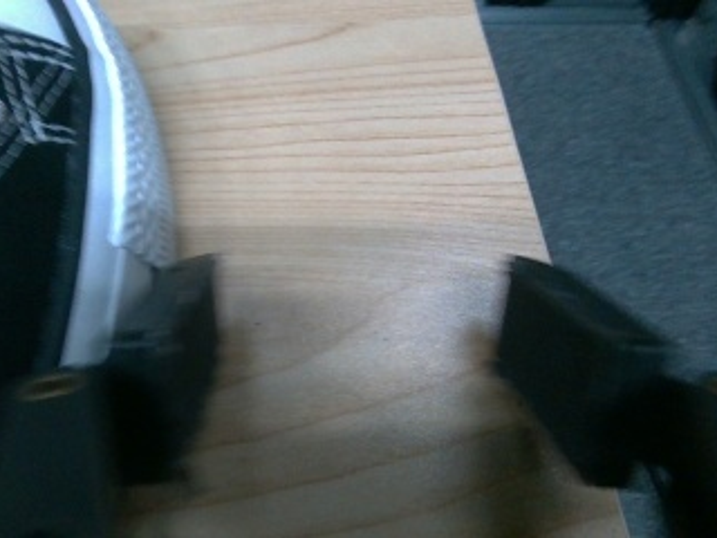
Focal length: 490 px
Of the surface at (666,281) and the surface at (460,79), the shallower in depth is the surface at (460,79).
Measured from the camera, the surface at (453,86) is 14.9cm away.
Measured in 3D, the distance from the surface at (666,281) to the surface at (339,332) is 84.7cm.
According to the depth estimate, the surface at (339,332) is 11.0cm from the camera.
